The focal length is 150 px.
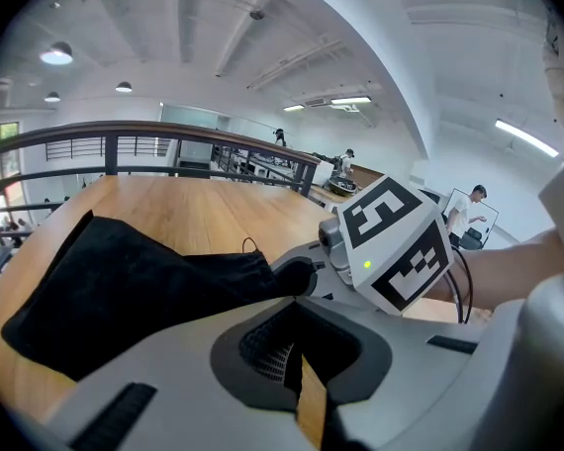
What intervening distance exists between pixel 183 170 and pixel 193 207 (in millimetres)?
480

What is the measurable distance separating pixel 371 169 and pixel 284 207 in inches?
175.88

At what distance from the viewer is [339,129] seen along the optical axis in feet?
14.070

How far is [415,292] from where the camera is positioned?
0.073 meters

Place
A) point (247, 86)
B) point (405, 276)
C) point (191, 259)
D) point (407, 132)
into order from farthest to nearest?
point (247, 86) → point (407, 132) → point (191, 259) → point (405, 276)

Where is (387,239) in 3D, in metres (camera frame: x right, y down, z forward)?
(0.059, 0.008, 0.072)

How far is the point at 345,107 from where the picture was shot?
3.092 meters

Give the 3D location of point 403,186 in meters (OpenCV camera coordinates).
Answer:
(0.083, -0.027, 0.083)

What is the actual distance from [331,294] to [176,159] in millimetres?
5933

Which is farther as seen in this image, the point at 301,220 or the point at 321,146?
the point at 321,146

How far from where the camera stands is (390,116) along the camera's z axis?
2.926m

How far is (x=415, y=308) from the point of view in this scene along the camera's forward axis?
0.232 m

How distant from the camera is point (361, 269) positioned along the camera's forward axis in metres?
0.075

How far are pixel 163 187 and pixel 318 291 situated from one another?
23.04 inches

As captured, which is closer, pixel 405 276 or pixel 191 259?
pixel 405 276

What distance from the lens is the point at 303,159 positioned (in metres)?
1.004

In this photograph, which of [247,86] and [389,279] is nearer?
[389,279]

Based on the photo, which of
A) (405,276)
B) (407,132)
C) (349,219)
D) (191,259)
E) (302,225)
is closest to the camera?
(405,276)

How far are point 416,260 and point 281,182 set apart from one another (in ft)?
3.378

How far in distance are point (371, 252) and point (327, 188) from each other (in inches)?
61.60

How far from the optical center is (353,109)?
3033mm

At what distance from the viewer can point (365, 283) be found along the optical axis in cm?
7.0

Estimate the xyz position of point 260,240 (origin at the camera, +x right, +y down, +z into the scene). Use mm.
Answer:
(-48, 34, 333)
